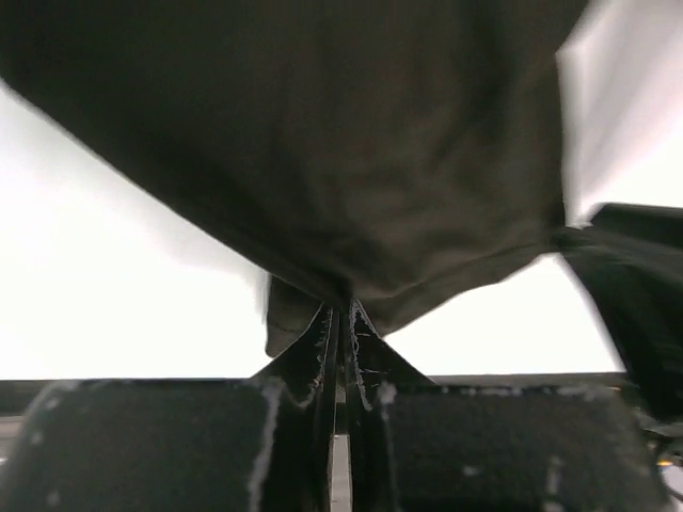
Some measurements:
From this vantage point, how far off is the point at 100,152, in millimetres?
117 mm
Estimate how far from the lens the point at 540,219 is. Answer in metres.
0.184 m
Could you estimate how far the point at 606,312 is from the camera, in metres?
0.163 m
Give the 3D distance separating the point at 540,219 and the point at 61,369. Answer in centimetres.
20.4 cm
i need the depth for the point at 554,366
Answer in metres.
0.278 m
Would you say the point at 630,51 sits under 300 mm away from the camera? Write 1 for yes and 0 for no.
1
